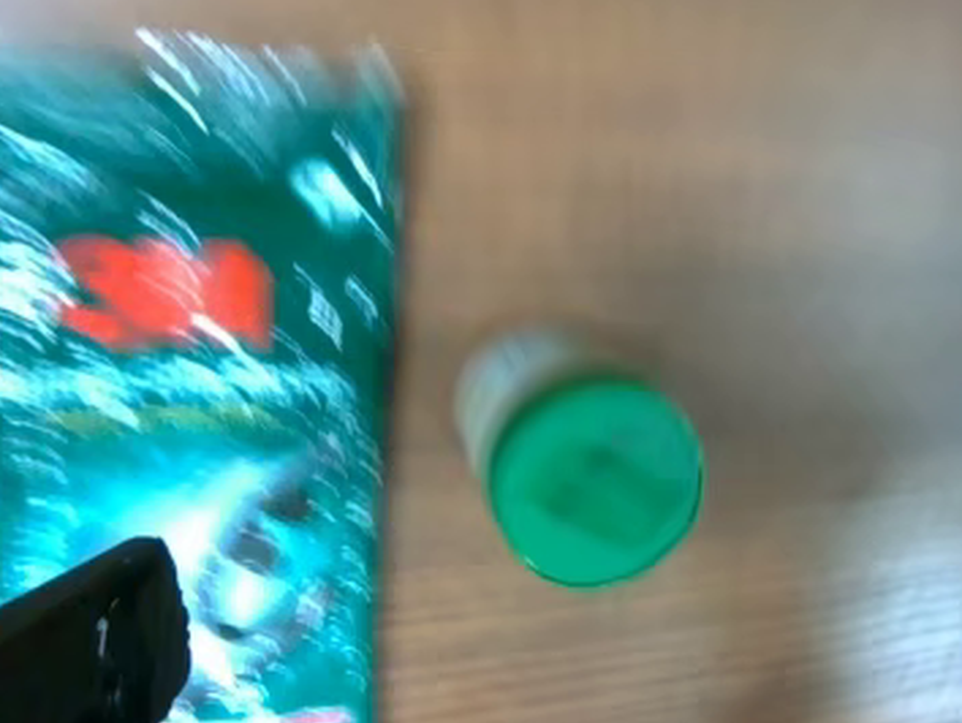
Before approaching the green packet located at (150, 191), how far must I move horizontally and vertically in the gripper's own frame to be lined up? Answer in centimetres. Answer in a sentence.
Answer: Go 15.8 centimeters left and 3.5 centimeters down.
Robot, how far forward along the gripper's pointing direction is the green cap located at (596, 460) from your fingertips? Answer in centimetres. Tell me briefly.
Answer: Around 14.8 centimeters forward.
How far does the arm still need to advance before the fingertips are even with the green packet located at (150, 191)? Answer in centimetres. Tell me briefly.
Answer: 21.1 centimeters.
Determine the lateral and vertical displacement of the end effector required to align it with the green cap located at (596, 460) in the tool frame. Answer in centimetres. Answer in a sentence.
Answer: Go 0.5 centimeters left and 9.9 centimeters down.
